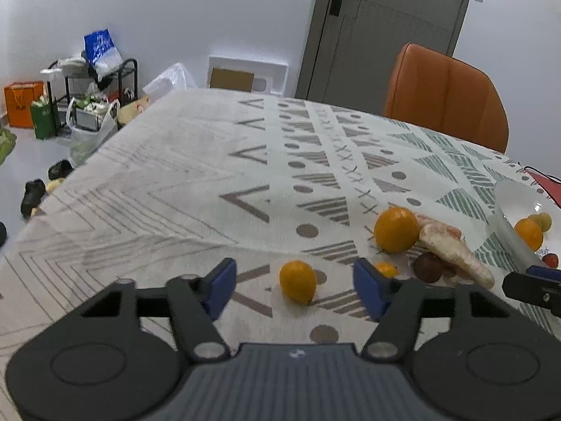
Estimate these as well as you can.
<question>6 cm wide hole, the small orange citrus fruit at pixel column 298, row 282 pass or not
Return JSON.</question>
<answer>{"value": true}</answer>
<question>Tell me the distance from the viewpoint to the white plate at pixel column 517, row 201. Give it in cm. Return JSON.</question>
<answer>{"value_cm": 33.3}</answer>
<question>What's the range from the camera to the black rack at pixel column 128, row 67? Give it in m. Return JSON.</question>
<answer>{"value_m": 1.463}</answer>
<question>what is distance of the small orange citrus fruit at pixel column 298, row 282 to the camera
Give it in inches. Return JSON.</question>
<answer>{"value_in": 7.2}</answer>
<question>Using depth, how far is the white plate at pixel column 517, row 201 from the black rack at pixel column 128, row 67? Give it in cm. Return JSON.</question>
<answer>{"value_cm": 191.2}</answer>
